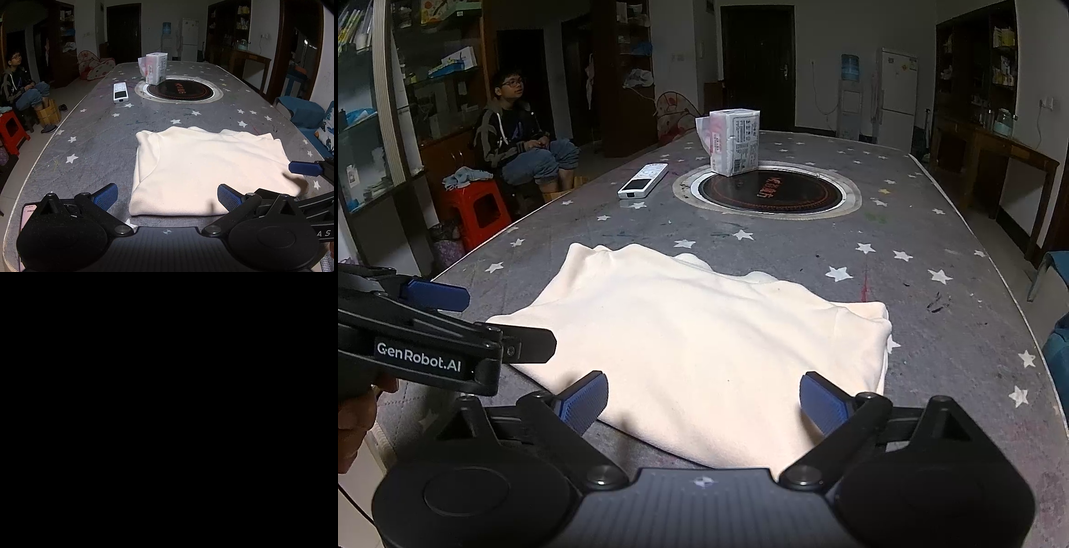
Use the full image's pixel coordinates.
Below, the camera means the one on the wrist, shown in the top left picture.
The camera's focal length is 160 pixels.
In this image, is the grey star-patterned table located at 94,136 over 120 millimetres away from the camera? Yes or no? yes
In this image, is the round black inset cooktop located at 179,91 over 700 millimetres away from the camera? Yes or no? no
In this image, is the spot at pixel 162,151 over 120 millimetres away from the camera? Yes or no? yes
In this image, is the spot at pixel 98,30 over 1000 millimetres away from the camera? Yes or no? yes
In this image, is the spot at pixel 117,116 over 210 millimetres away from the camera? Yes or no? yes
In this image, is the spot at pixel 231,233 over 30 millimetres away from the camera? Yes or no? yes
